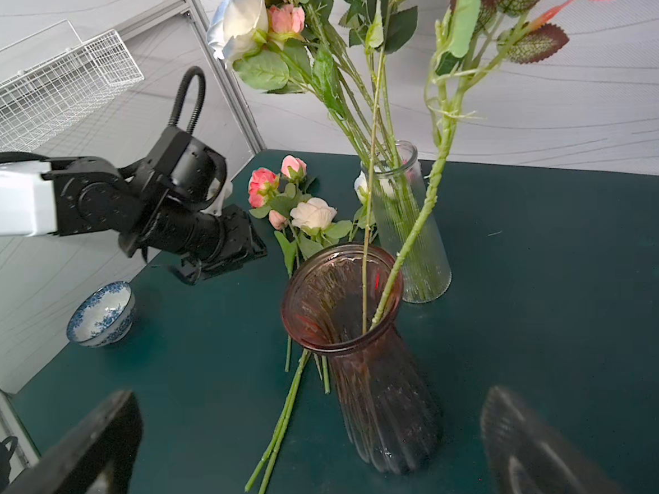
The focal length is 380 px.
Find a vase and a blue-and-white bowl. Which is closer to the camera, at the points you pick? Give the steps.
Vase: at (385, 398), depth ≈ 32.6 cm
Blue-and-white bowl: at (100, 321), depth ≈ 68.3 cm
Comparison: 32.6 < 68.3
Closer: vase
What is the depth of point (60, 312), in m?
0.75
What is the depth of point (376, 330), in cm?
26.1
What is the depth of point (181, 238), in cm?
42.0
